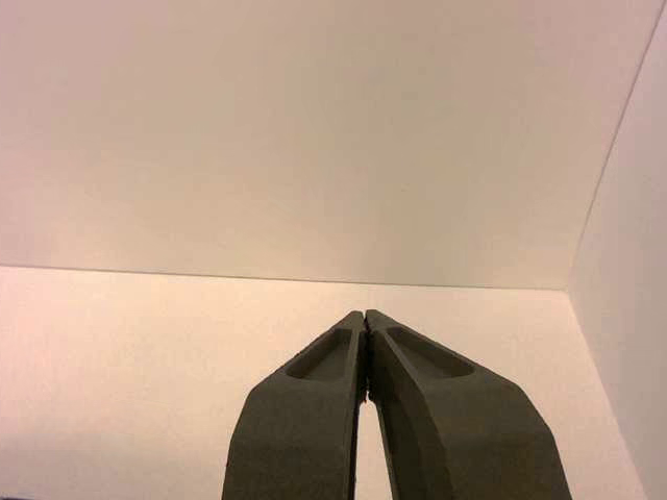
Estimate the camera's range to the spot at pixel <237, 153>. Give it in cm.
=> 51.2
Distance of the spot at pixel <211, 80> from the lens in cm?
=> 45.8
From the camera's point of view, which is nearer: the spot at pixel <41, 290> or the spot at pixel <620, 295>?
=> spot at pixel <620, 295>
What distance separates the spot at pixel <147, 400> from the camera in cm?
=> 48.9
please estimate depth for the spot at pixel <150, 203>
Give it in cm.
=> 57.0
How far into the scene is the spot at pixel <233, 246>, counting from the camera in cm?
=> 60.0
